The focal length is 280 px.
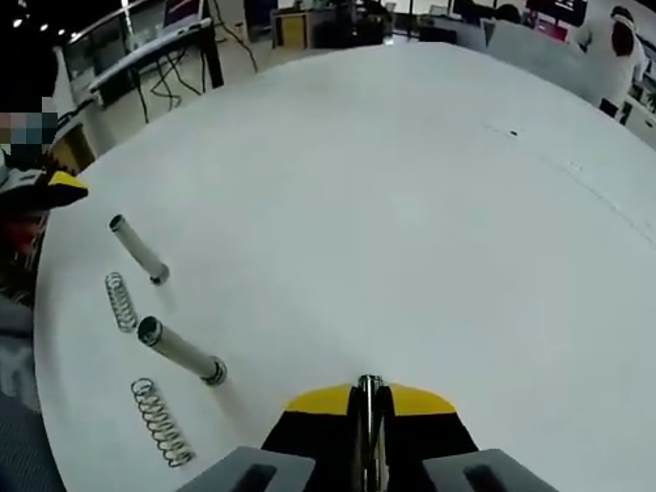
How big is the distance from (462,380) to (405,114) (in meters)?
0.30

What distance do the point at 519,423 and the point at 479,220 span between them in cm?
14.2

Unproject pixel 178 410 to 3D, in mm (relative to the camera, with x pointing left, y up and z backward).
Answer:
(86, -87, -118)

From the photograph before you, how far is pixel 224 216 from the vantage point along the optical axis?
8.30 inches

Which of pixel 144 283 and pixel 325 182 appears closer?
pixel 144 283

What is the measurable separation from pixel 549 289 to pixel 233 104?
464 millimetres

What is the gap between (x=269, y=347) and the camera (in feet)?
0.46

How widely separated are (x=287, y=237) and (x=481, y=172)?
0.595ft

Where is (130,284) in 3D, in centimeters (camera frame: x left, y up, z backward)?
(15.8, -2.6, -17.8)

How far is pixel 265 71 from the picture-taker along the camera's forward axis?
1.656ft

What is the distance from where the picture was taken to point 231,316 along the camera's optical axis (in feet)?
0.50

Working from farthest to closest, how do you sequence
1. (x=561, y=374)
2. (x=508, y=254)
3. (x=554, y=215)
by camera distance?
(x=554, y=215) → (x=508, y=254) → (x=561, y=374)

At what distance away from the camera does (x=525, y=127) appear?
0.29 meters

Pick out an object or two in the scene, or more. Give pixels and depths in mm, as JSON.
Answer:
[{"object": "pin", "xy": [369, 459], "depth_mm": 87}]

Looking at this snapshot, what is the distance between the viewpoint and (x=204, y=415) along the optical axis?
116 mm

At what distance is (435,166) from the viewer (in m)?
0.23

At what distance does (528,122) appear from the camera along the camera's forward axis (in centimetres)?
30.8

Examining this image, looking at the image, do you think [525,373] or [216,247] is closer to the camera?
[525,373]
